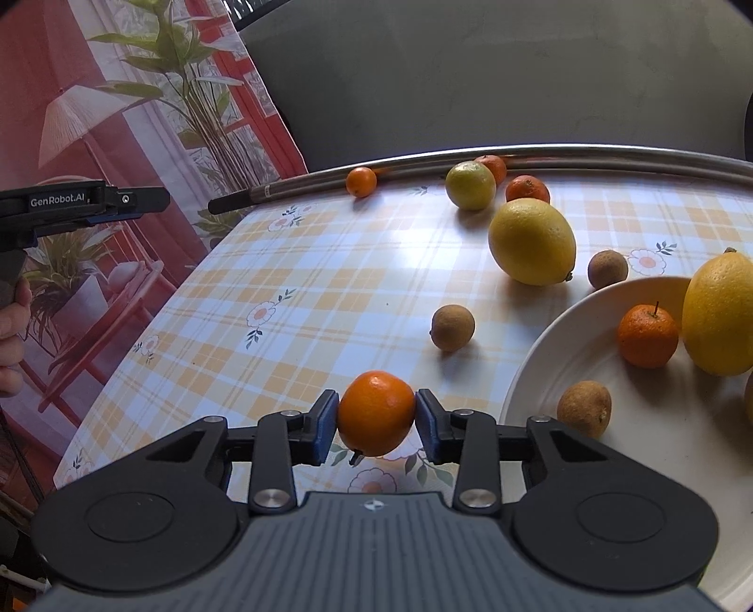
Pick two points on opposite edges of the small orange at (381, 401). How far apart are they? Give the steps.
Real size ≈ 3.1 cm
Endpoints: (357, 450), (394, 376)
Apparent size = √((394 − 357)² + (450 − 376)²) = 83 px
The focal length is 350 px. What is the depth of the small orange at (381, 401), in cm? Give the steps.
Distance from the camera = focal length × real size ÷ apparent size = 350 × 3.1 ÷ 83 = 13.1 cm
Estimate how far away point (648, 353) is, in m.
0.136
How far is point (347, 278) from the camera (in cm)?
30.1
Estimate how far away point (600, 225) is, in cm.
23.9
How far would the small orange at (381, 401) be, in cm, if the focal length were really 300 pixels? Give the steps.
Distance from the camera = focal length × real size ÷ apparent size = 300 × 3.1 ÷ 83 = 11.2 cm
